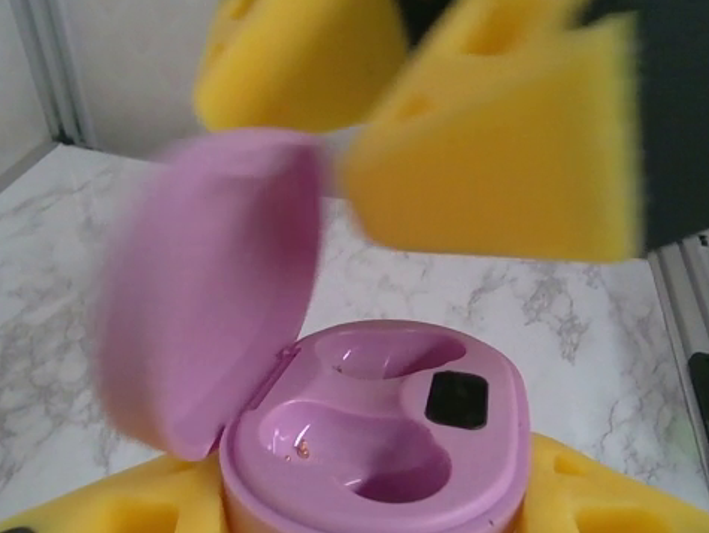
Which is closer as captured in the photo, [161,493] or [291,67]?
[161,493]

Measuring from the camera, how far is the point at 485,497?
0.061m

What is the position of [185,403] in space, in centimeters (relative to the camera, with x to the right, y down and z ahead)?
(-2.0, 1.6, 6.9)

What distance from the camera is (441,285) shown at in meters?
0.577

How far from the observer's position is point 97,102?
74.7cm

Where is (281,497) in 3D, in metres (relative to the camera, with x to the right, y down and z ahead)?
(-0.008, 0.025, 0.061)

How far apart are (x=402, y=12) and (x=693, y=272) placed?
60.9 centimetres

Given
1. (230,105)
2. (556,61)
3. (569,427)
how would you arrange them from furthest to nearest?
1. (569,427)
2. (230,105)
3. (556,61)

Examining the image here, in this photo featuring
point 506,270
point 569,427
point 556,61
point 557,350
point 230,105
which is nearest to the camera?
point 556,61

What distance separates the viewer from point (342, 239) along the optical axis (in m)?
0.619

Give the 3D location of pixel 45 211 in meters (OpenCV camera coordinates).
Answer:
(-0.321, -0.057, 0.614)

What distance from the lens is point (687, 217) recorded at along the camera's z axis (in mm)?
80

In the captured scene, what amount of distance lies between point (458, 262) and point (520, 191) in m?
0.542

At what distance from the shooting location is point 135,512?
0.066 meters

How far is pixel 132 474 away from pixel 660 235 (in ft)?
0.251

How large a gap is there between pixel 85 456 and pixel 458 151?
0.418 meters

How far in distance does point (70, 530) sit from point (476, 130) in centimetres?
6.3

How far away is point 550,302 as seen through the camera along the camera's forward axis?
0.571m

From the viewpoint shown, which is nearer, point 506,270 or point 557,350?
point 557,350

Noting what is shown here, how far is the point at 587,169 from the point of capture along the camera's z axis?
2.69 inches

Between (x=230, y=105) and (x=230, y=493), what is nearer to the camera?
(x=230, y=493)

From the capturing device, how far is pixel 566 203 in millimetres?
72

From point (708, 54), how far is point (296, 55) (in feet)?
0.288
